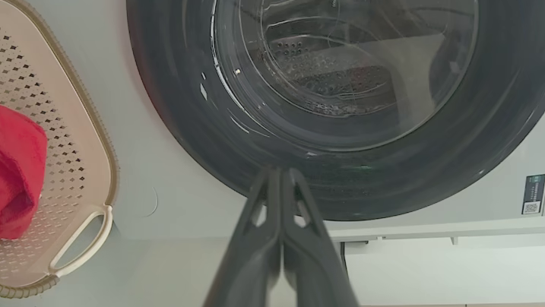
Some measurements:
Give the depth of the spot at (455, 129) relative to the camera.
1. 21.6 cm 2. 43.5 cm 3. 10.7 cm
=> 2
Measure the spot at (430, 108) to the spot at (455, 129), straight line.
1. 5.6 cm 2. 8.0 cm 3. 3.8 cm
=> 3
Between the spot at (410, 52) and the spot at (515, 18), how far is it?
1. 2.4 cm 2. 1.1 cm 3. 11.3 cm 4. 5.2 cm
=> 3
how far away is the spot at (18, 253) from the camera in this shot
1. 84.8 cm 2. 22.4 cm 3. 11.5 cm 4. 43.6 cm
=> 4
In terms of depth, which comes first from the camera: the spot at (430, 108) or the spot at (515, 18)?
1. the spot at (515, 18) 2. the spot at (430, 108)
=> 1
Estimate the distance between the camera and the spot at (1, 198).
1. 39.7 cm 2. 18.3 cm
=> 1
